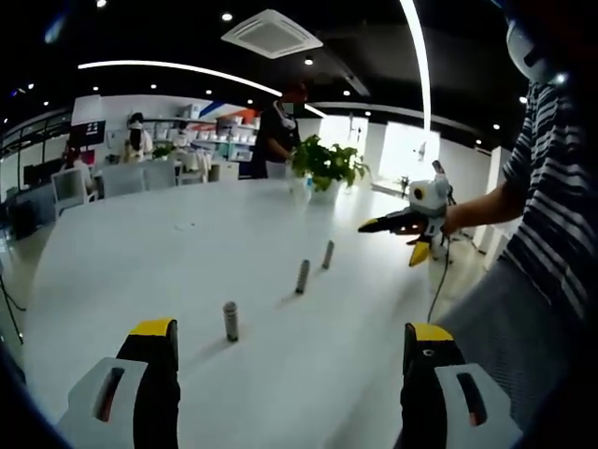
1. Pick the farther one: pixel <316, 144> or pixel <271, 158>.
Between pixel <316, 144> and pixel <271, 158>, the object deeper in the scene is pixel <271, 158>.
2. What's the distance to pixel <321, 166> from the camera position (m)?
The range from the camera to pixel <321, 166> is 0.89 m.
3. Between pixel <321, 166> and pixel <371, 140>, how far is it (m)?
As the crow flies, pixel <371, 140> to pixel <321, 166> is 4.68 m.
4. Say the depth of pixel <203, 181>. (in m)
Relative to the camera, pixel <203, 181> sits at a depth of 2.59 m.
5. What is the depth value of pixel <148, 108> (m)?
The distance from the camera to pixel <148, 108> is 3.06 m.
